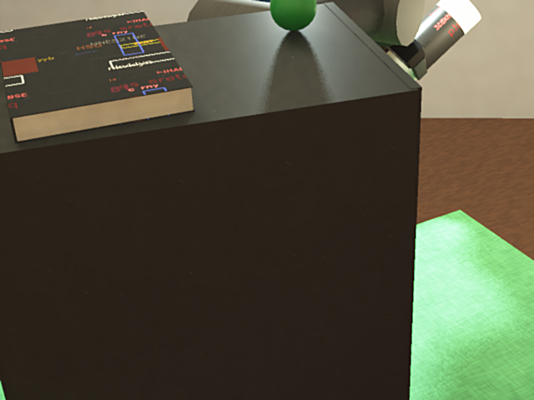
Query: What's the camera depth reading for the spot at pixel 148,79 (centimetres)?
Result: 83.1cm.
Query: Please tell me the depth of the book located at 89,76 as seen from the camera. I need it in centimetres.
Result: 84.6cm.
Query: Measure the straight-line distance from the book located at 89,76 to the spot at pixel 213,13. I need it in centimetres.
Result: 33.5cm.
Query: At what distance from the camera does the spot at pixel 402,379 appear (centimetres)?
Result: 102.1cm.
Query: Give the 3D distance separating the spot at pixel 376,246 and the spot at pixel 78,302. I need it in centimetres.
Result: 30.7cm.
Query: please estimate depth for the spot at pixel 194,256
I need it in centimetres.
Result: 87.0cm.
